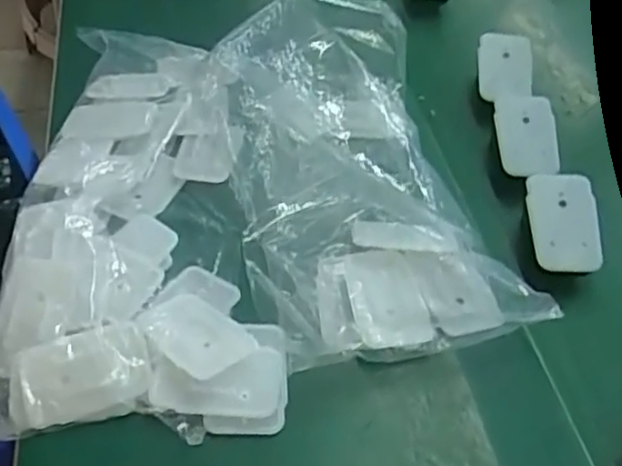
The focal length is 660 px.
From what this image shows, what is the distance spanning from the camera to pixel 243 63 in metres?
0.451

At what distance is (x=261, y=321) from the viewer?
1.296 ft

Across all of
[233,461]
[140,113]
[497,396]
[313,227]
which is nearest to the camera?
[233,461]

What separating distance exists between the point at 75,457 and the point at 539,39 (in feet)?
1.606

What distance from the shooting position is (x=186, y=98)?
48.7cm

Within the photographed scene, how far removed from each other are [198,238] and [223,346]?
95 millimetres

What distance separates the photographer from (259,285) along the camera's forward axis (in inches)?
16.37

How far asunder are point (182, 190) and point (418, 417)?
0.226m

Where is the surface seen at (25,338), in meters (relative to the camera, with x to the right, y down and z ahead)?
(-0.162, 0.060, 0.373)

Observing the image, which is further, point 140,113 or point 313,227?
point 140,113

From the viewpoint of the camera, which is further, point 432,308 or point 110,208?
point 110,208

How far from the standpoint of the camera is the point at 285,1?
1.587 feet

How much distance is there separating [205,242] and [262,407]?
0.127 meters

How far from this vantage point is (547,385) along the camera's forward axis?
1.237 feet

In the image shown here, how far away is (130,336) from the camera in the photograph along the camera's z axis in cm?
37.1

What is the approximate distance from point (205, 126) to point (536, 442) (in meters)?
0.310

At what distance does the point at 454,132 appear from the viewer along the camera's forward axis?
526 mm

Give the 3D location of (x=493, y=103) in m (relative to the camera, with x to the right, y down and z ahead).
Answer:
(0.136, -0.097, 0.491)

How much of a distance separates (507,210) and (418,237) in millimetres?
96

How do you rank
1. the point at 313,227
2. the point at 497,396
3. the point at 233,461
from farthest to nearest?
the point at 313,227 → the point at 497,396 → the point at 233,461

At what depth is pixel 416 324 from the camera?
37.1cm

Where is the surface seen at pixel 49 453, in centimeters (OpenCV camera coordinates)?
(-13.8, 11.6, 34.7)

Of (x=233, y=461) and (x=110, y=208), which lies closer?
(x=233, y=461)
